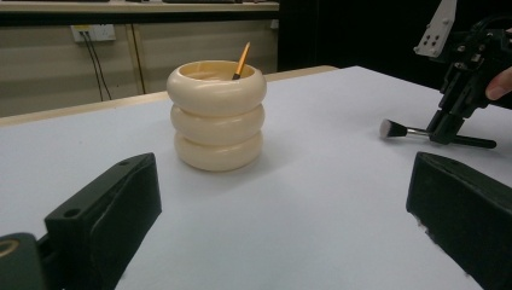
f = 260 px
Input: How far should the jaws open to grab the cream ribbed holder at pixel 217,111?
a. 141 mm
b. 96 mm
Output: b
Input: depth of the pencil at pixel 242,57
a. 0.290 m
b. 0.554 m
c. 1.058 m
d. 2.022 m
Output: a
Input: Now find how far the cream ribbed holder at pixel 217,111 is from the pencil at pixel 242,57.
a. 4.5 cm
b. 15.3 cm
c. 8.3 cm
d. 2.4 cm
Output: c
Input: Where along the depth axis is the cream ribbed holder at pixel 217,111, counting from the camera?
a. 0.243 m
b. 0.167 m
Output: a
